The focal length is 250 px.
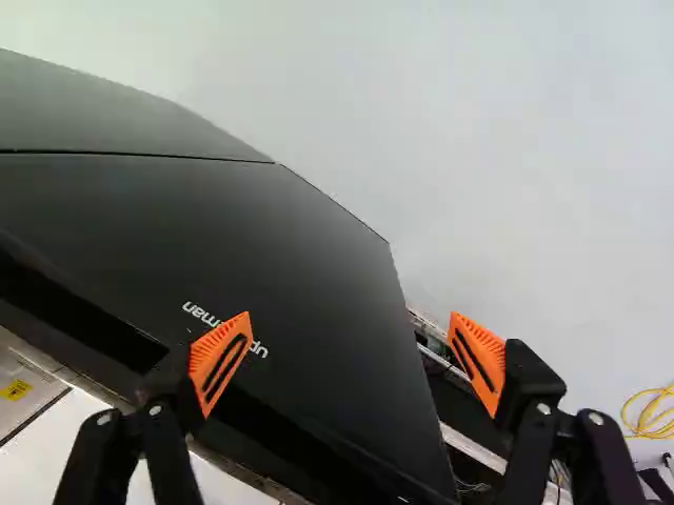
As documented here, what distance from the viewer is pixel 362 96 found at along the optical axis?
76.3 cm

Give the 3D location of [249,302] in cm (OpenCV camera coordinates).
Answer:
(-9.2, 3.6, 23.5)

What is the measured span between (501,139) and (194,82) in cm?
98.5

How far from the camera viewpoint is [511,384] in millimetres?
113

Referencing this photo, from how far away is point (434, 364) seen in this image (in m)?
0.685

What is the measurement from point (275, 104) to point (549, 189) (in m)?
0.927

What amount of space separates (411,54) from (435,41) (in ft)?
0.238

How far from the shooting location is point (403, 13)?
0.686 meters

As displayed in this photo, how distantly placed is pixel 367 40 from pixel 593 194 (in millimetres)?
864

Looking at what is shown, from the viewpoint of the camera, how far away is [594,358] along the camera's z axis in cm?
99.3

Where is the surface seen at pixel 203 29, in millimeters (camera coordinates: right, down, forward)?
(-430, -704, 734)

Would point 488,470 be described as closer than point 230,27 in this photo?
Yes

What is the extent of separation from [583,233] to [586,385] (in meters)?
0.671

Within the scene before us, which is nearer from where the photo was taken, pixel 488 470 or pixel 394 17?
pixel 488 470

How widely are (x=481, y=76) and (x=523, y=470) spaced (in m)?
0.953

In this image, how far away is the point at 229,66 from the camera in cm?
76.3

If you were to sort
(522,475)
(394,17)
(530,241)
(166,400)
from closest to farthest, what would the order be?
(522,475), (166,400), (394,17), (530,241)

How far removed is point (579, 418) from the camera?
102 mm

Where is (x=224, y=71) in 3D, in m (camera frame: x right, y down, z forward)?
(-0.379, -0.599, 0.768)

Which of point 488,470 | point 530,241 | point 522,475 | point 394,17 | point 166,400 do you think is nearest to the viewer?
point 522,475

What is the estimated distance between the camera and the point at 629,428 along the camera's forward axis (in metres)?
1.051

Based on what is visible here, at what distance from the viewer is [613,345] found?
968 mm
